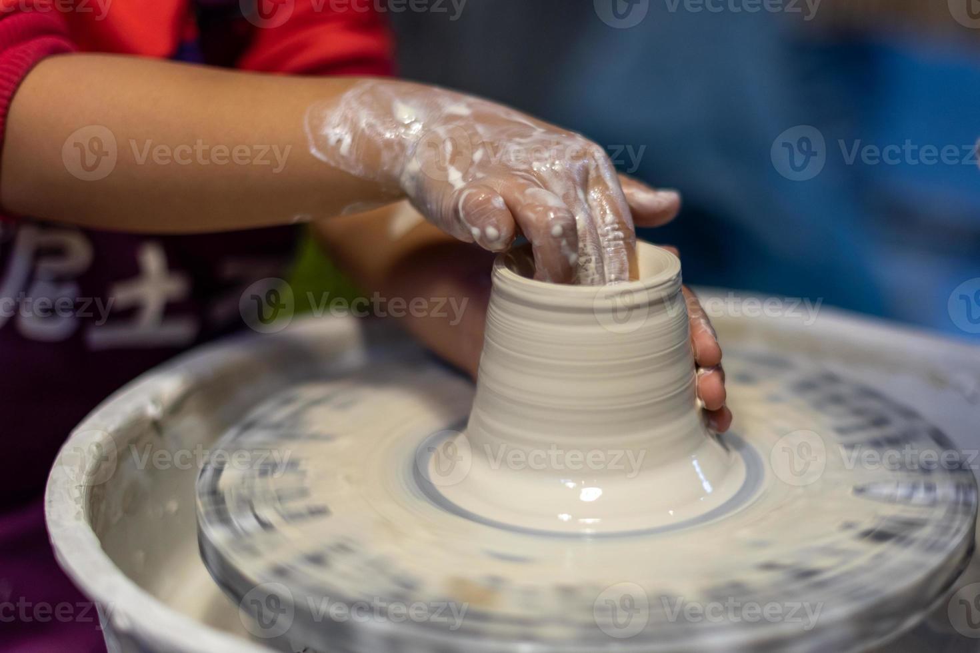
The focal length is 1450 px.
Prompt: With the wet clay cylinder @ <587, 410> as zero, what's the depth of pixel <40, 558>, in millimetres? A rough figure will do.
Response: About 98 mm.

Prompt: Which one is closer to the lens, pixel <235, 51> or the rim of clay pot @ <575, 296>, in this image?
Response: The rim of clay pot @ <575, 296>.

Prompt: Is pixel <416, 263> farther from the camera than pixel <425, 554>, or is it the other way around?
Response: Pixel <416, 263>.

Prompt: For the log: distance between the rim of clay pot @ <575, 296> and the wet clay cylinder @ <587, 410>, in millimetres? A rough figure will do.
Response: About 46 mm.

